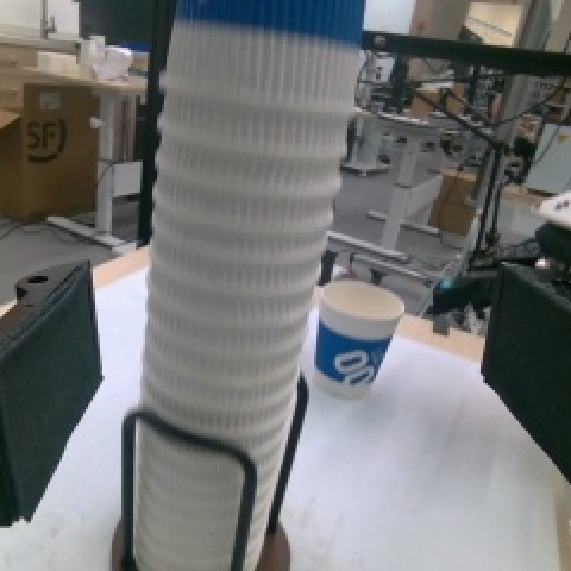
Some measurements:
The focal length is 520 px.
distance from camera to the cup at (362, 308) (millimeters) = 488
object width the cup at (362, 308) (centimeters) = 6.4
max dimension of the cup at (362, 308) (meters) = 0.110
